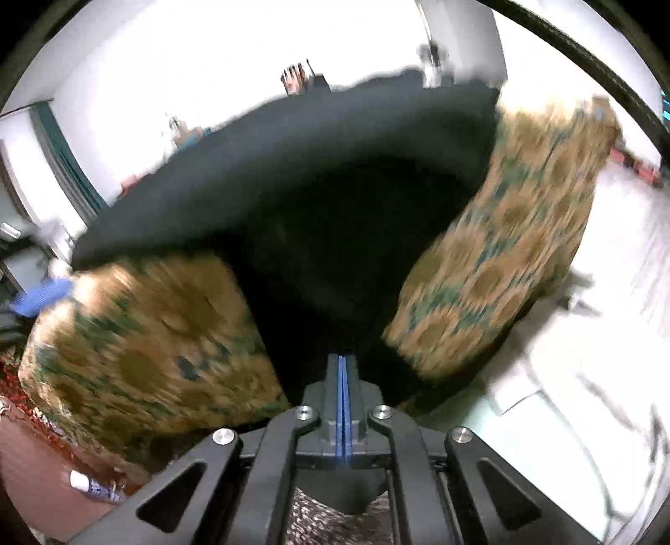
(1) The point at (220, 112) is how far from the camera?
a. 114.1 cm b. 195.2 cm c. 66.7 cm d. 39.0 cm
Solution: b.
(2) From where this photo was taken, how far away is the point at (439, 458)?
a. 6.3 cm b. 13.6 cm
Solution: a.
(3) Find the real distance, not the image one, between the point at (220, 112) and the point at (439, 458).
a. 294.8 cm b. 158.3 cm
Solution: a.
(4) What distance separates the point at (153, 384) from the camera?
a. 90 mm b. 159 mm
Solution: b.
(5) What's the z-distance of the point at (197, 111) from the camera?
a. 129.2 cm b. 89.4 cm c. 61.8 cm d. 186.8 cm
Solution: d.
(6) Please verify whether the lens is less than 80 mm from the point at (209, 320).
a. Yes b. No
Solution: b.
